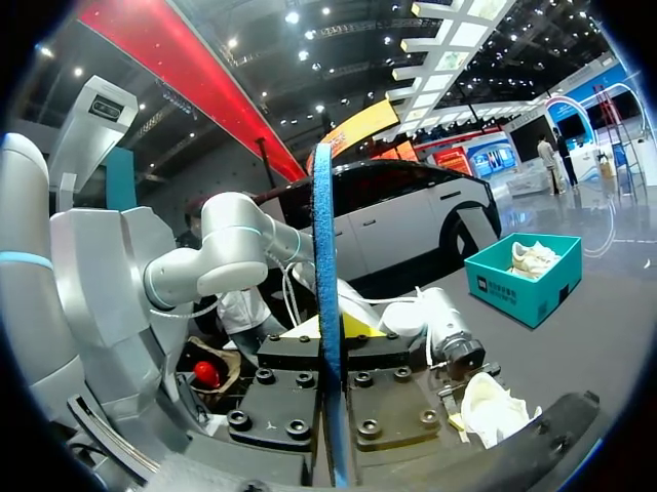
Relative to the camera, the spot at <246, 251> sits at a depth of 363 mm.
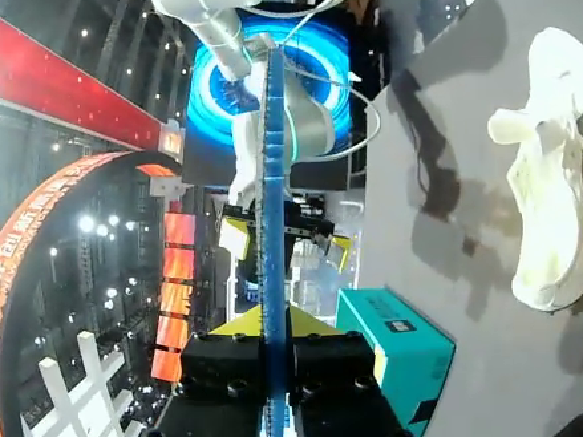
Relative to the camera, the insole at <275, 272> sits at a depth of 94 mm.
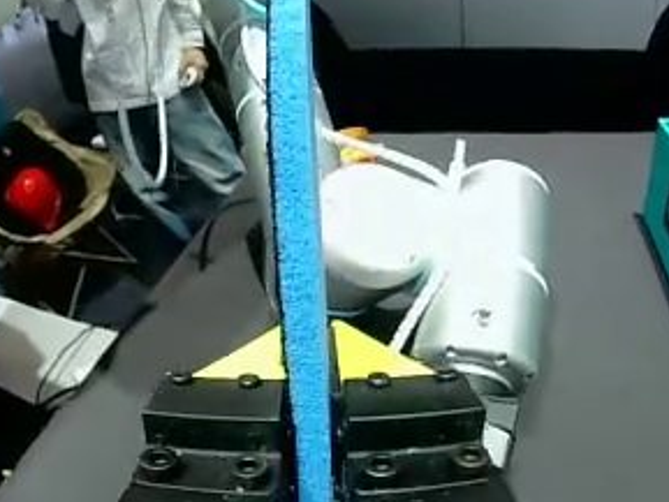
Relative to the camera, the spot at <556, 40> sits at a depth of 2087 mm.
